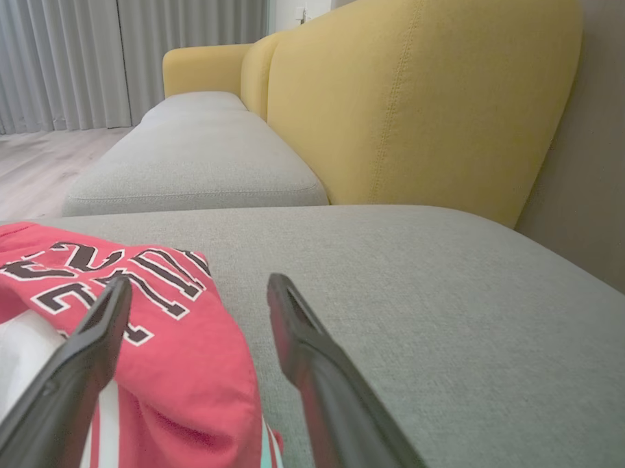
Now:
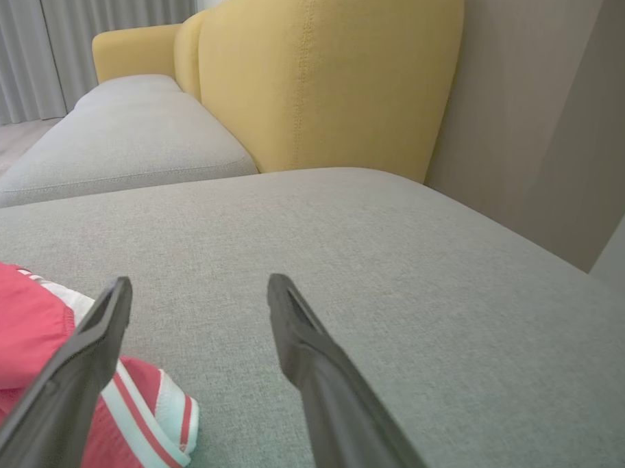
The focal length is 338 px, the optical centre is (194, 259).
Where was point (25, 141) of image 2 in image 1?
[90, 147]
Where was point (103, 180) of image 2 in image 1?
[171, 196]
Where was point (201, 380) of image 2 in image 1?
[292, 442]
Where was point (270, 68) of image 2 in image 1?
[354, 96]
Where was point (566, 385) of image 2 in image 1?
out of view
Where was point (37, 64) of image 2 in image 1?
[109, 76]
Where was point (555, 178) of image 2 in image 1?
out of view
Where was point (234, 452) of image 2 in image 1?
out of view
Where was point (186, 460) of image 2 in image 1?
out of view
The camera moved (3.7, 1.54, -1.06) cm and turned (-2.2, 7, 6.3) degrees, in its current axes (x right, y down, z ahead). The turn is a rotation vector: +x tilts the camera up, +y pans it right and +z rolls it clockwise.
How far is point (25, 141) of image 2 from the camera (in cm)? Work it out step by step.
Match in image 1: (90, 147)
Lens distortion: small
With the camera's turn undone = (90, 147) rotated by (2.2, -7, -6.3) degrees = (28, 142)
Disparity in x = 28 − 25 = 3 px, too small to triangulate
Depth by eye ≈ 262.5 cm
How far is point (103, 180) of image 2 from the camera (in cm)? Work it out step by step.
Match in image 1: (171, 196)
Lens distortion: small
With the camera's turn undone = (171, 196) rotated by (2.2, -7, -6.3) degrees = (121, 187)
Disparity in x = 121 − 103 = 18 px
Pixels from centre = 121 − 194 = -73 px
Depth = (focal length × move right − pixels from centre × move ahead) / disparity = (338 × 3.7 − (-73) × (-1.06)) / 18 = (1250.6 − 77.38) / 18 = 1173.22 / 18 = 65.2 cm
